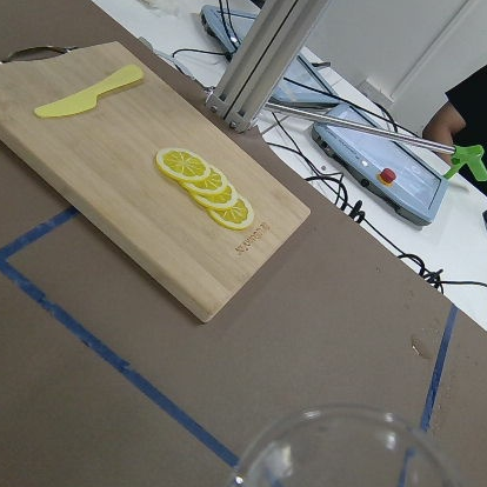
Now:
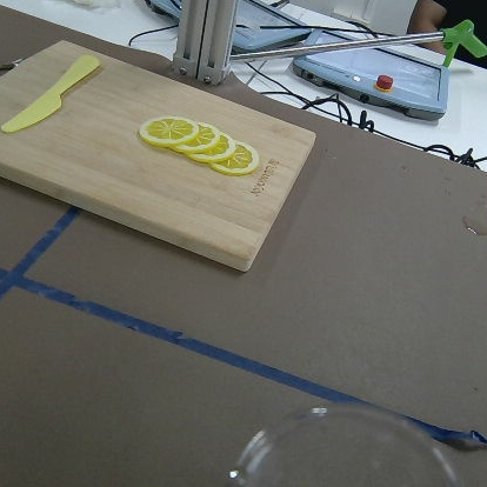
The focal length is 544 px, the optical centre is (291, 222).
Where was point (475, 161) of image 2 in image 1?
[441, 282]
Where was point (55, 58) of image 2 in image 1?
[105, 57]
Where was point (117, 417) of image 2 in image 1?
[44, 425]
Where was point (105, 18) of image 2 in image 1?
[159, 21]
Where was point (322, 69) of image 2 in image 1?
[337, 143]
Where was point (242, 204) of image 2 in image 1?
[224, 258]
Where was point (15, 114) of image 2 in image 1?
[51, 101]
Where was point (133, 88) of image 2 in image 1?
[164, 111]
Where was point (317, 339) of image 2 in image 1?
[245, 409]
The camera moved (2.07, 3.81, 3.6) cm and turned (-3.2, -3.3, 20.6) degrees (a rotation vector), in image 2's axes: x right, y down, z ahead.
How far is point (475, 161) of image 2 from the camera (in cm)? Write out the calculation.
Same point in image 1: (441, 282)
Lens distortion: small
With the camera's turn undone = (441, 282) rotated by (3.2, 3.3, -20.6) degrees = (481, 190)
Disparity in y = 190 - 161 = 29 px
Pixels from centre = 190 - 222 = -32 px
Depth = (focal length × move down - pixels from centre × move ahead) / disparity = (544 × 3.81 - (-32) × 3.6) / 29 = (2072.64 - (-115.2)) / 29 = 2187.84 / 29 = 75.4 cm
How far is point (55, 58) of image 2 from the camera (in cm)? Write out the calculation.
Same point in image 1: (105, 57)
Lens distortion: small
With the camera's turn undone = (105, 57) rotated by (3.2, 3.3, -20.6) degrees = (85, 98)
Disparity in y = 98 - 58 = 40 px
Pixels from centre = 98 - 222 = -124 px
Depth = (focal length × move down - pixels from centre × move ahead) / disparity = (544 × 3.81 - (-124) × 3.6) / 40 = (2072.64 - (-446.4)) / 40 = 2519.04 / 40 = 63.0 cm
